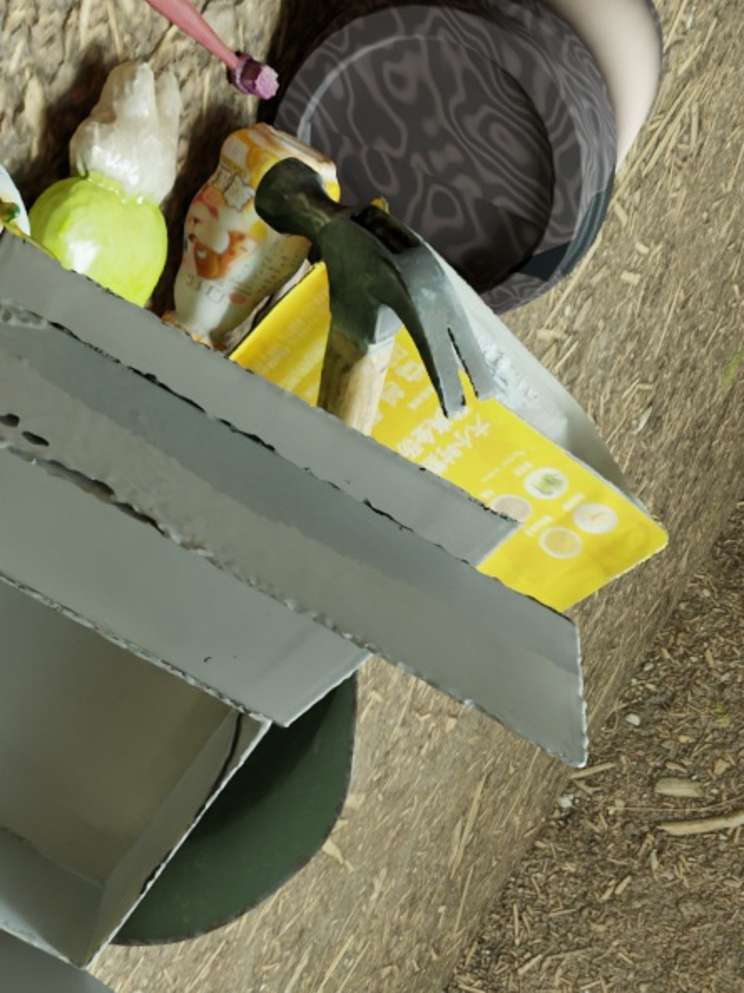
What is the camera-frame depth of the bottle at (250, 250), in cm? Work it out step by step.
Edge pixels: (296, 139), (196, 339)
Actual size parallel to the image plane ≈ 11.0 cm
Apparent size = √((296 − 196)² + (339 − 139)²) = 224 px
Focal length ≈ 1530 px
Distance = focal length × actual size ÷ apparent size = 1530 × 11.0 ÷ 224 = 75.1 cm
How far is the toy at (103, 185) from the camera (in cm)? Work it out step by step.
Edge pixels: (173, 73), (66, 268)
Actual size parallel to the image plane ≈ 9.5 cm
Apparent size = √((173 − 66)² + (268 − 73)²) = 222 px
Distance = focal length × actual size ÷ apparent size = 1530 × 9.5 ÷ 222 = 65.5 cm
